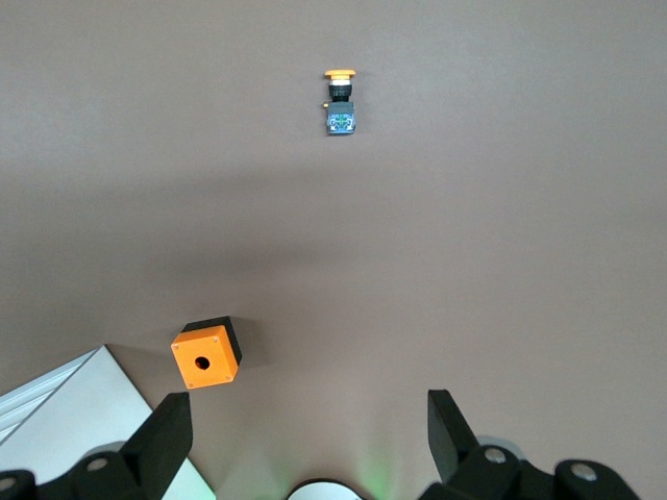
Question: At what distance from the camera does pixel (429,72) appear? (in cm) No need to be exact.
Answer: About 52 centimetres

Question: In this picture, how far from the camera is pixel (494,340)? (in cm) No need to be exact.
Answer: About 63 centimetres

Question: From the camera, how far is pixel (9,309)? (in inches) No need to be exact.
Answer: About 24 inches

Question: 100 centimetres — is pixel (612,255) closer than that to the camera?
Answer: Yes

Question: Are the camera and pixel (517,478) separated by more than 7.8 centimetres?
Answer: Yes

